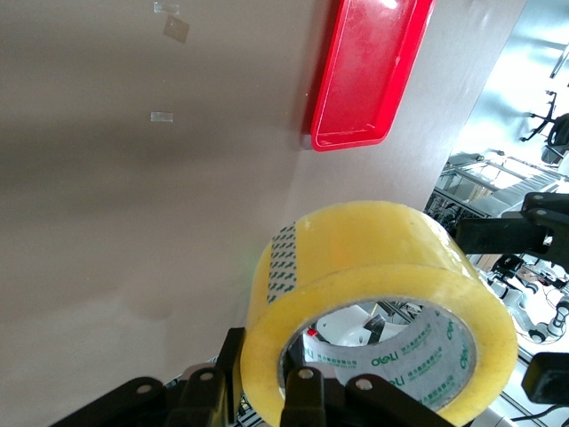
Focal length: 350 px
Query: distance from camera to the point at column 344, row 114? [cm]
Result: It's 73.2 cm away.
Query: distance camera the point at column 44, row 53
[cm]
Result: Its depth is about 35.8 cm.
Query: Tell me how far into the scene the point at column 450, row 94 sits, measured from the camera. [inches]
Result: The depth is 39.7 in.
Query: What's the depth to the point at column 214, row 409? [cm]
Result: Its depth is about 9.7 cm.
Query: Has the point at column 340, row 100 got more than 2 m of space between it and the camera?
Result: no
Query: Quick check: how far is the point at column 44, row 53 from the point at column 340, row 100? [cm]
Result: Straight line: 50.3 cm.
